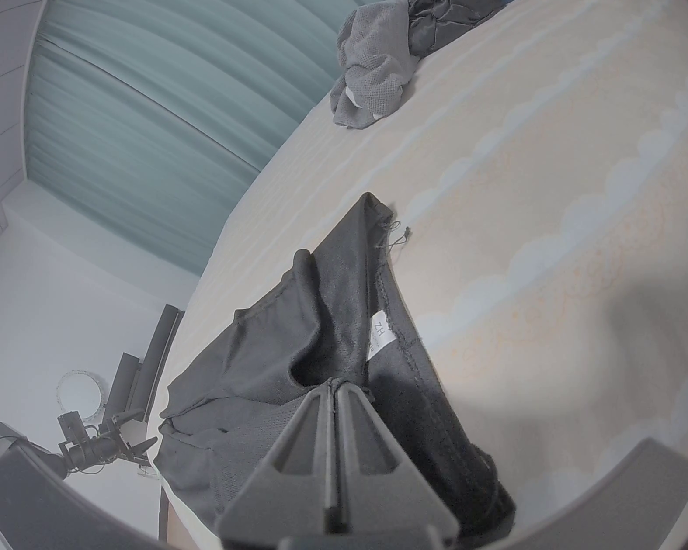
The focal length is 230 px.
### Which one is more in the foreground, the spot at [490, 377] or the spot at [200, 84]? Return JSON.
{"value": "spot at [490, 377]"}

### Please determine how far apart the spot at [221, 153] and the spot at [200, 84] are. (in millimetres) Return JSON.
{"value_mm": 484}

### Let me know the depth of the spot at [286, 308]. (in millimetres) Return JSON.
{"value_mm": 179}

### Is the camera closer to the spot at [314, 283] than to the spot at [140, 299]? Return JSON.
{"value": true}

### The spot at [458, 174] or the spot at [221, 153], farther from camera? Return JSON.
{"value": "spot at [221, 153]"}

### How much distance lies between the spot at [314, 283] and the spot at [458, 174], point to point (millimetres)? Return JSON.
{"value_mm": 117}

